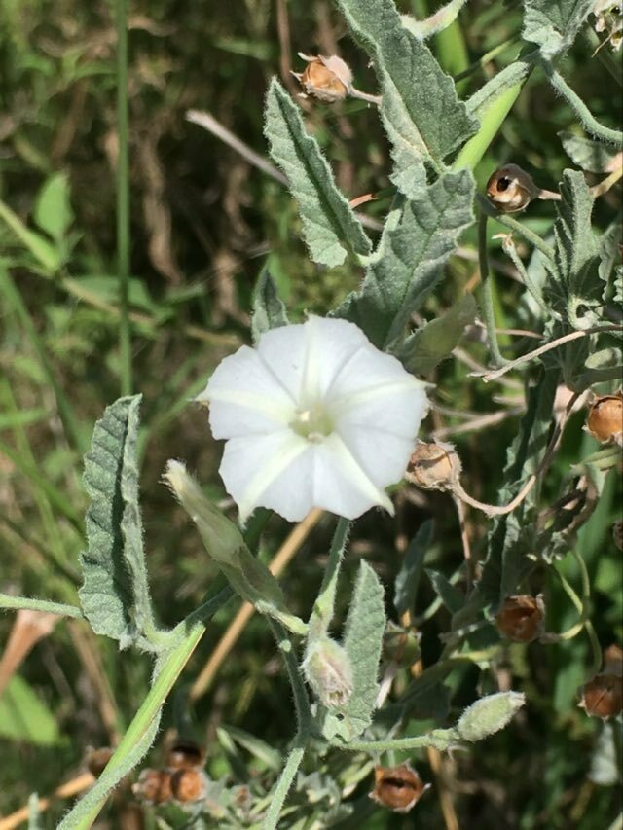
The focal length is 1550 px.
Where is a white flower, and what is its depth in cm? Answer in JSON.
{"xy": [313, 420], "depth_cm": 17.1}
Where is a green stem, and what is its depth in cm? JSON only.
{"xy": [486, 292], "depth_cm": 20.2}
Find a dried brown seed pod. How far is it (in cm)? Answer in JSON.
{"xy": [514, 190], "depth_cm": 19.8}
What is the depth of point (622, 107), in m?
0.255
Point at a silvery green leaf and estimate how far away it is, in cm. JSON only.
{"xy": [115, 531], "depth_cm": 18.1}
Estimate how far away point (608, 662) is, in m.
0.219
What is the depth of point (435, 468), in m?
0.186
